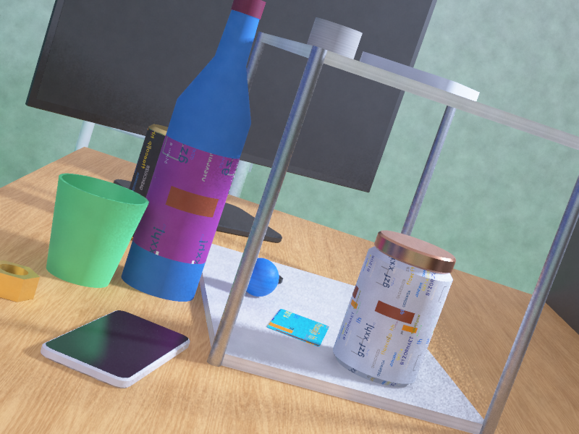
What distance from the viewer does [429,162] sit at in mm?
1241

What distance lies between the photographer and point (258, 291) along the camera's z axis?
1.033 m

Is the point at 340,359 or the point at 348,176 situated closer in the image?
the point at 340,359

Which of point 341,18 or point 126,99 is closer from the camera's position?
point 126,99

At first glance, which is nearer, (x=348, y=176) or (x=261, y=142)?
(x=261, y=142)

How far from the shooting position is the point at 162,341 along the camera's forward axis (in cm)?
81.7

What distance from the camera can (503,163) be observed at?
3995 millimetres

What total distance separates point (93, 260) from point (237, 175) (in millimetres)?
1485

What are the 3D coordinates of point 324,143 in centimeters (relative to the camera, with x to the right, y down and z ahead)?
(5.3, -11.2, 151.1)

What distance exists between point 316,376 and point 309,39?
0.379 meters

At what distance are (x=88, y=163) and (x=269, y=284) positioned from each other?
0.618 meters

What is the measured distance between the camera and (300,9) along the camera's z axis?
141.8 centimetres

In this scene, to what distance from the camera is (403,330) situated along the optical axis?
879 millimetres

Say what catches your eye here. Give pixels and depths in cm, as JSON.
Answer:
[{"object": "cup", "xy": [91, 228], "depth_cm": 90.0}, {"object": "ball", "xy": [263, 278], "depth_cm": 102.8}]

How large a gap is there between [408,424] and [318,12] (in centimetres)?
75.8

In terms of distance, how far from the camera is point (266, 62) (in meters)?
1.417

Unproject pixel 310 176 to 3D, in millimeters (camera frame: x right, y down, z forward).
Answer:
(33, -62, 1518)

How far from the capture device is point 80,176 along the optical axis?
959 mm
